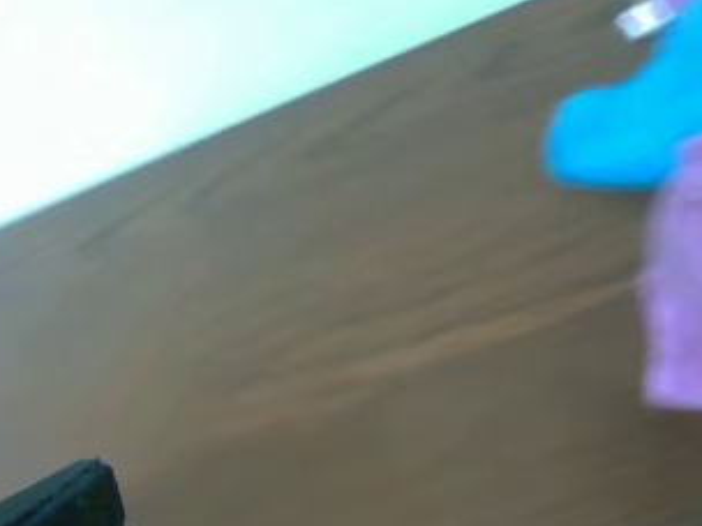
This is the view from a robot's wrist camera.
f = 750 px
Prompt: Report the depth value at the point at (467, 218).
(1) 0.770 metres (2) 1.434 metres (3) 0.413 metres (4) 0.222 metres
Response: (3) 0.413 metres

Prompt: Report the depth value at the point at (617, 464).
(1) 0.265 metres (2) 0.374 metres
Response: (1) 0.265 metres

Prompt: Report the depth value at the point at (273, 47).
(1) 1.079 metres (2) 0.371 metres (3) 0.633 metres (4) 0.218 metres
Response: (3) 0.633 metres

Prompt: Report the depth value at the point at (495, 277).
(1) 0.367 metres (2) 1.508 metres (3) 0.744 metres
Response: (1) 0.367 metres

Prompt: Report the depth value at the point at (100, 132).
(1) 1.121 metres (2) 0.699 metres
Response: (2) 0.699 metres

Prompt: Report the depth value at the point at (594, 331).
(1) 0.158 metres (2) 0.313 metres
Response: (2) 0.313 metres

